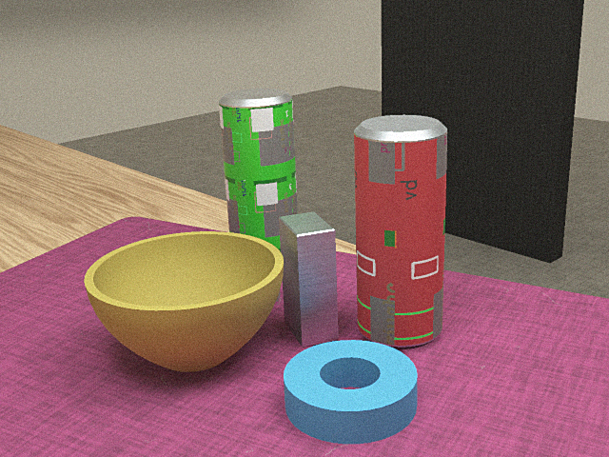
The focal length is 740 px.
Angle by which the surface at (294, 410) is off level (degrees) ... 90
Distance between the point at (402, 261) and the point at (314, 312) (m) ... 0.065
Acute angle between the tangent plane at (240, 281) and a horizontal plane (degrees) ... 60
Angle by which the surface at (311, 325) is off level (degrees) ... 90
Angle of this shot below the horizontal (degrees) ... 20
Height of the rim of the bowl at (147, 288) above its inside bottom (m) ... 0.054
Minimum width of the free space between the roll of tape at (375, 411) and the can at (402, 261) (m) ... 0.024
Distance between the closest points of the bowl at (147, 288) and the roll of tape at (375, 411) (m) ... 0.028
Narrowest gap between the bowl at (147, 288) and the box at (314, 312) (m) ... 0.005
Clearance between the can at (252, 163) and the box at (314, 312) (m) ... 0.072
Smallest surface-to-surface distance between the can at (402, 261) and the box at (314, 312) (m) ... 0.014
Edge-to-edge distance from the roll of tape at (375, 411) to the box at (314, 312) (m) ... 0.031
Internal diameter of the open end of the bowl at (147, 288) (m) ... 0.105
